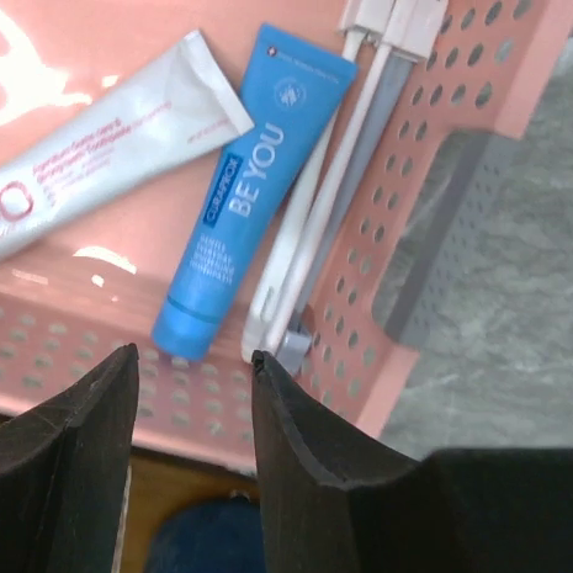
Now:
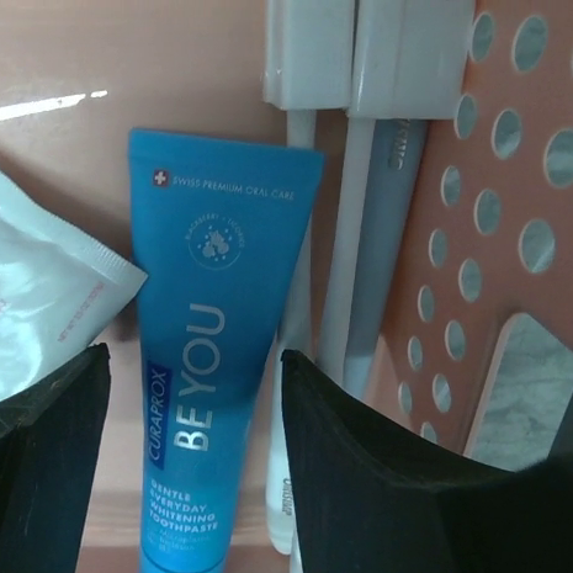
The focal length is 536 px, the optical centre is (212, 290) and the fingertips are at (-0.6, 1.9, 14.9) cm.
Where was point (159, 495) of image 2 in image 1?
[203, 246]
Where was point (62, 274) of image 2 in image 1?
[208, 105]
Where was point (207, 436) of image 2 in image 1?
[250, 206]
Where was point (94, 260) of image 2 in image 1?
[228, 106]
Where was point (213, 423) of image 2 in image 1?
[258, 198]
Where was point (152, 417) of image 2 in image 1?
[217, 190]
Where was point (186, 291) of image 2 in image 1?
[266, 116]
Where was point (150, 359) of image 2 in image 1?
[231, 150]
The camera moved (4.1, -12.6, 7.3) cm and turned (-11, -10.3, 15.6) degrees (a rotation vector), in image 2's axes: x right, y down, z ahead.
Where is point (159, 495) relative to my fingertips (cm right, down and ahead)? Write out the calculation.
Same point in image 1: (203, 246)
Lens distortion: small
Without the rotation = (203, 246) rotated by (11, 10.3, -15.6) degrees = (274, 130)
Shift in y = 130 − 495 = -365 px
Pixels from centre = 130 − 290 = -160 px
Depth = (focal length × move down − pixels from centre × move ahead) ÷ shift = (536 × (-12.6) − (-160) × 7.3) ÷ (-365) = (-6753.6 − (-1168)) ÷ (-365) = -5585.6 ÷ (-365) = 15.3 cm
Right of the camera = (x − centre x) × depth ÷ focal length = (159 − 212) × 15.3 ÷ 536 = -1.5 cm
Down from the camera = (y − centre y) × depth ÷ focal length = (495 − 290) × 15.3 ÷ 536 = 5.9 cm
From the fingertips = (right, down, depth) − fingertips = (-1.5, 5.9, 15.3) − (-0.6, 1.9, 14.9) = (-0.9, 4.0, 0.4) cm
Is that point where the fingertips would close? no
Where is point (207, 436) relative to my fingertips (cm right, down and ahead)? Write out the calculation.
Same point in image 1: (250, 206)
Lens distortion: small
Without the rotation = (250, 206) rotated by (11, 10.3, -15.6) degrees = (312, 72)
Shift in y = 72 − 436 = -364 px
Pixels from centre = 72 − 290 = -218 px
Depth = (focal length × move down − pixels from centre × move ahead) ÷ shift = (536 × (-12.6) − (-218) × 7.3) ÷ (-364) = (-6753.6 − (-1591.4)) ÷ (-364) = -5162.2 ÷ (-364) = 14.2 cm
Right of the camera = (x − centre x) × depth ÷ focal length = (207 − 212) × 14.2 ÷ 536 = -0.1 cm
Down from the camera = (y − centre y) × depth ÷ focal length = (436 − 290) × 14.2 ÷ 536 = 3.9 cm
From the fingertips = (right, down, depth) − fingertips = (-0.1, 3.9, 14.2) − (-0.6, 1.9, 14.9) = (0.5, 2.0, -0.7) cm
Is that point where the fingertips would close? yes
